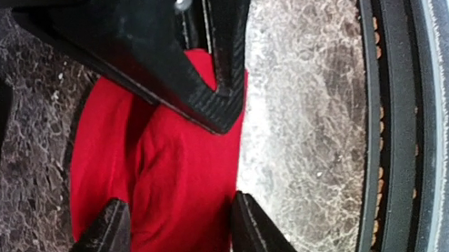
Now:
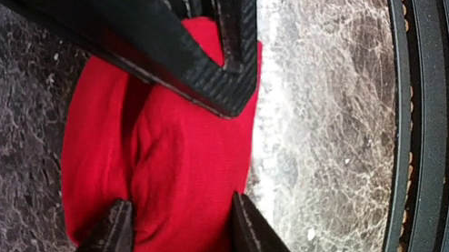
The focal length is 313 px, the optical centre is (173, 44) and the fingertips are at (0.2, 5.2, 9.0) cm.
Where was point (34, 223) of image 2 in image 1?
[37, 224]
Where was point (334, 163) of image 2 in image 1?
[307, 175]
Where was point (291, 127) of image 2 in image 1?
[268, 143]
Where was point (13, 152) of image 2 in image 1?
[19, 160]
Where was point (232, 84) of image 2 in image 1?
[223, 106]
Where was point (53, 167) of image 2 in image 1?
[55, 174]
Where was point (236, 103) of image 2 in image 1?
[226, 122]
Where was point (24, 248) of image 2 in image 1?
[26, 248]
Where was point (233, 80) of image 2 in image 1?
[224, 103]
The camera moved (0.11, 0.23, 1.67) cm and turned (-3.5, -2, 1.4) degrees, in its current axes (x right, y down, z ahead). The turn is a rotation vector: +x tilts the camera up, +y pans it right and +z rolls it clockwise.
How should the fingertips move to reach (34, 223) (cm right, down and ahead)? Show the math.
Same point in image 1: (37, 224)
Lens distortion: large, but it has little effect on this depth
Corrected for the turn = (37, 224) rotated by (3.5, 2, -1.4) degrees = (58, 200)
Parallax in x = 58 − 34 = 24 px
Pixels from centre = 58 − 173 = -115 px
Depth = (focal length × move right − pixels from centre × move ahead) ÷ parallax = (313 × 0.11 − (-115) × 1.67) ÷ 24 = (34.43 − (-192.05)) ÷ 24 = 226.48 ÷ 24 = 9.4 cm
Right of the camera ≈ -5.1 cm
Down from the camera ≈ 6.6 cm
From the fingertips = (right, down, depth) − fingertips = (-5.1, 6.6, 9.4) − (0.2, 5.2, 9.0) = (-5.3, 1.4, 0.4) cm
Would the fingertips close on that exact spot? no
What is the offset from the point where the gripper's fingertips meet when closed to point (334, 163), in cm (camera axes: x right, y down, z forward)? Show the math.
Same point in image 1: (307, 175)
Lens distortion: too large to triangulate
Estimated depth ≈ 11.0 cm
Right of the camera ≈ 6.6 cm
Down from the camera ≈ 4.9 cm
From the fingertips = (right, down, depth) − fingertips = (6.6, 4.9, 11.0) − (0.2, 5.2, 9.0) = (6.4, -0.3, 2.0) cm
Would the fingertips close on that exact spot? no
